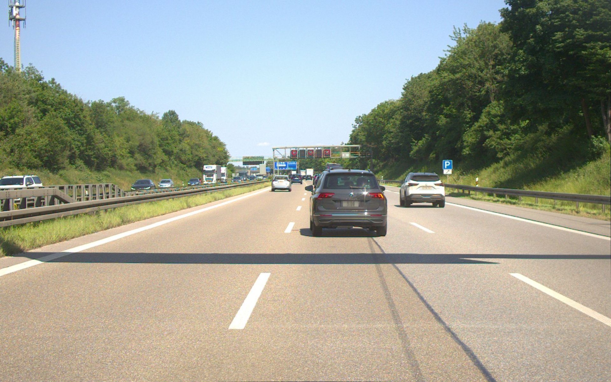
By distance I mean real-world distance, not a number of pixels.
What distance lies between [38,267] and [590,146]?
5495cm

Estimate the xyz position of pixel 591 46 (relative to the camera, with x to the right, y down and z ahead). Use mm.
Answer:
(17683, -8576, 66988)

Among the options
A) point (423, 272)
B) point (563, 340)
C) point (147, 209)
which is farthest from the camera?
point (147, 209)

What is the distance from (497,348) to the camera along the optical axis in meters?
9.59

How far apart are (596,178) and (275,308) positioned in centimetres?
4782

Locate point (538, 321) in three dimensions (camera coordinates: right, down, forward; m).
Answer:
(2.44, 1.38, 11.35)

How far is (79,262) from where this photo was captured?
18.3 metres

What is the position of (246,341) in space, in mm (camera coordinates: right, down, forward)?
(-521, 1394, 9951)

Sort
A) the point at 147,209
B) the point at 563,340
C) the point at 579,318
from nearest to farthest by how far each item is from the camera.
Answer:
the point at 563,340 < the point at 579,318 < the point at 147,209

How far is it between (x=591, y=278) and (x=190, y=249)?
860 centimetres

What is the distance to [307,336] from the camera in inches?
409

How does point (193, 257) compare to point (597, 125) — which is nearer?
point (193, 257)

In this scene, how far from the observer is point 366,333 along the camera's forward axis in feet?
34.4

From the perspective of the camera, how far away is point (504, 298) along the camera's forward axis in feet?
44.0

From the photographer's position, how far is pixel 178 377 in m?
8.22

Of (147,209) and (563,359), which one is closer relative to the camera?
(563,359)

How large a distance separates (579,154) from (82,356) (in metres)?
66.3

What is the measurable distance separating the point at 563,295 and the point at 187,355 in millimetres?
6216

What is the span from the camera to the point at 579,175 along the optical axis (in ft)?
217

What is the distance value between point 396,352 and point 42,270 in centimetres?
899

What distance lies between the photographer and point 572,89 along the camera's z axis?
70760mm

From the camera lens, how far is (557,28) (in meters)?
68.1

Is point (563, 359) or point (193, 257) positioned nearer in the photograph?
point (563, 359)
